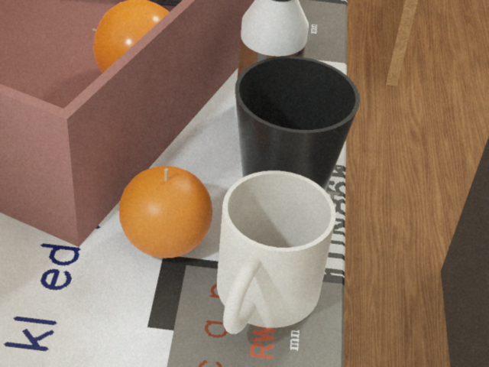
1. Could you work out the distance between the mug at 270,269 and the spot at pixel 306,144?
About 9.9 centimetres.
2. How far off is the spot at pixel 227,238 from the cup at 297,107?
16.0 centimetres
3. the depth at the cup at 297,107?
The depth is 65.6 centimetres.
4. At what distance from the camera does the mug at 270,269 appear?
Close to 53.0 centimetres.
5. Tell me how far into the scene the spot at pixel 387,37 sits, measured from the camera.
Roughly 243.0 centimetres.
